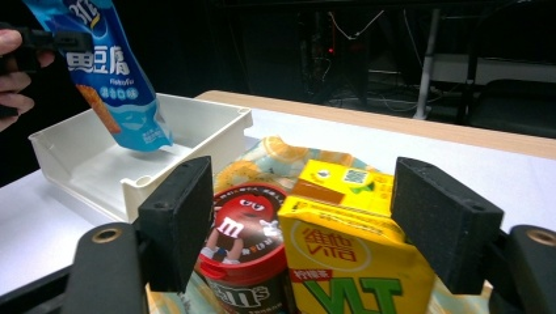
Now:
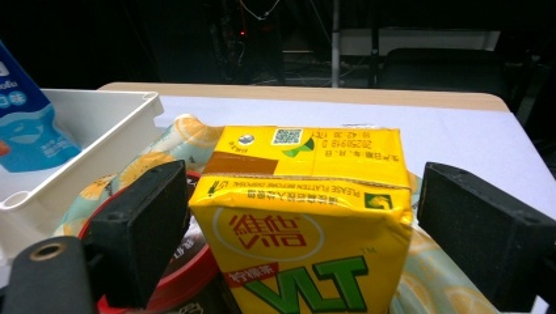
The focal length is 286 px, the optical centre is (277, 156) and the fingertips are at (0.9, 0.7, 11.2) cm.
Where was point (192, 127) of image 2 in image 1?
[275, 144]
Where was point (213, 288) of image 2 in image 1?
[278, 280]
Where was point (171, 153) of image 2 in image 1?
[256, 163]
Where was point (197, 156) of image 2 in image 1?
[276, 168]
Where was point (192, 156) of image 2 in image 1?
[272, 168]
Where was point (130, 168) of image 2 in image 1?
[225, 170]
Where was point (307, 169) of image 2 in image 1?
[365, 205]
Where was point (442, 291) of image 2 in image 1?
out of view
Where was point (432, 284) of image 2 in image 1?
out of view
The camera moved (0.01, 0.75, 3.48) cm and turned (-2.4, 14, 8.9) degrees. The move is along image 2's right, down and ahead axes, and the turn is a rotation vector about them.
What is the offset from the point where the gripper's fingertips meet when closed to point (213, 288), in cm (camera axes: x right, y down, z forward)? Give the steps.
In image 1: (278, 280)
Lens distortion: small
Corrected for the turn = (278, 280) rotated by (2.4, -14, -8.9) degrees = (226, 272)
Disparity in y = 272 - 288 = -16 px
Pixels from centre = 272 - 156 = 116 px
Depth = (focal length * move down - pixels from centre * move ahead) / disparity = (286 * 0.75 - 116 * 3.48) / (-16) = (214.5 - 403.68) / (-16) = -189.18 / (-16) = 11.8 cm
Right of the camera = (x - centre x) * depth / focal length = (213 - 277) * 11.8 / 286 = -2.6 cm
Down from the camera = (y - centre y) * depth / focal length = (288 - 156) * 11.8 / 286 = 5.4 cm
Offset = (right, down, depth) - fingertips = (-2.6, 5.4, 11.8) - (0.9, 0.7, 11.2) = (-3.5, 4.7, 0.6) cm
Between the fingers? no
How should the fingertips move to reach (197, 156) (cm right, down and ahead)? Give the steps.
In image 1: (276, 168)
Lens distortion: small
Corrected for the turn = (276, 168) rotated by (2.4, -14, -8.9) degrees = (206, 162)
Disparity in x = 206 - 197 = 9 px, too small to triangulate
Estimated depth ~ 20.9 cm
Right of the camera = (x - centre x) * depth / focal length = (197 - 277) * 20.9 / 286 = -5.8 cm
Down from the camera = (y - centre y) * depth / focal length = (156 - 156) * 20.9 / 286 = 0.0 cm
Offset = (right, down, depth) - fingertips = (-5.8, 0.0, 20.9) - (0.9, 0.7, 11.2) = (-6.7, -0.7, 9.7) cm
Between the fingers? no
